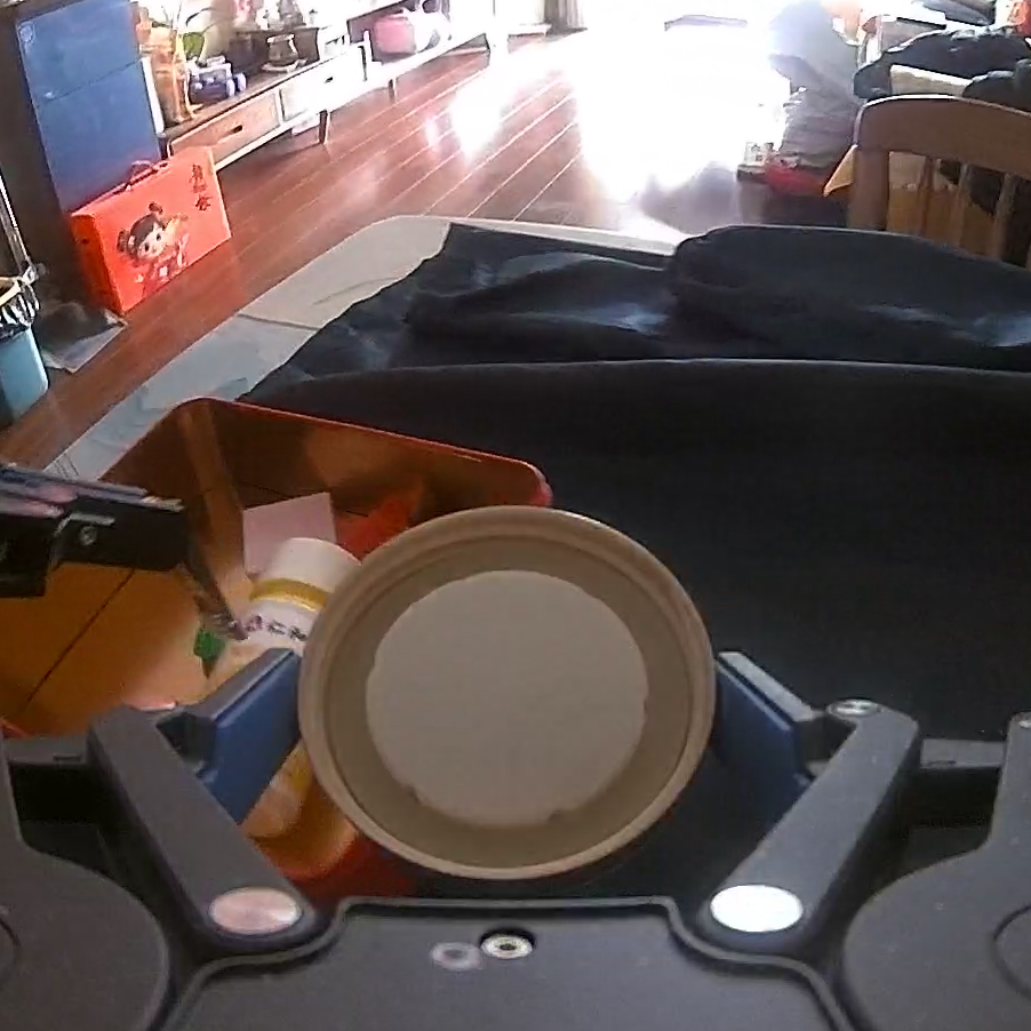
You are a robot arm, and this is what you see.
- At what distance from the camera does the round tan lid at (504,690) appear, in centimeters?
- 13.7 centimeters
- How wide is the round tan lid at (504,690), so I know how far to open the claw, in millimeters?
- 66 millimeters
